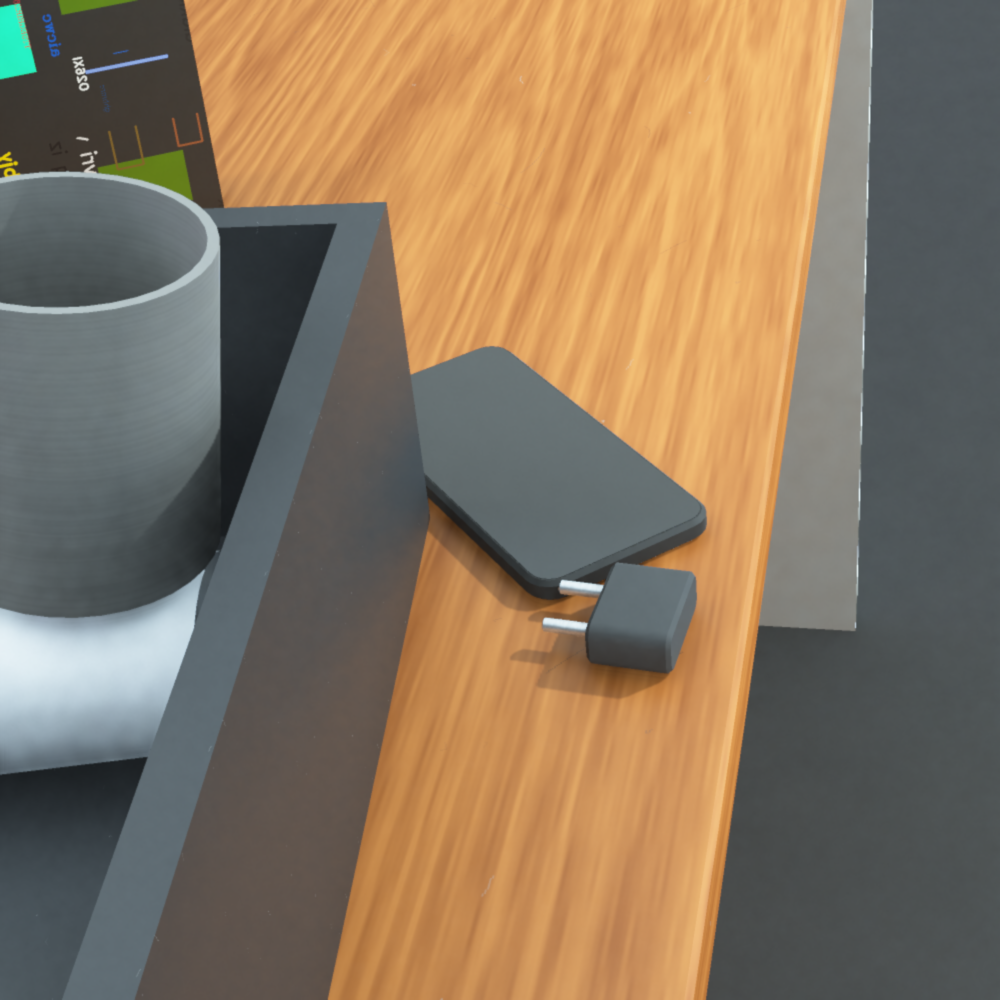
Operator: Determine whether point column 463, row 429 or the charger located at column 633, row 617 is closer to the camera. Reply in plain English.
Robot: The charger located at column 633, row 617 is in front.
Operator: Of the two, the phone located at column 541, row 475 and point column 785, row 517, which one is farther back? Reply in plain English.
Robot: Point column 785, row 517 is the more distant one.
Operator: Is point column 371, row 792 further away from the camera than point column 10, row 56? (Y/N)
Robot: N
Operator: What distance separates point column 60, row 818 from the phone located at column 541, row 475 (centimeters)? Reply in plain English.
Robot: Roughly 20.2cm.
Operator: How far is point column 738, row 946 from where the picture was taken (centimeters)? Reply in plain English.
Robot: Estimated at 124.6cm.
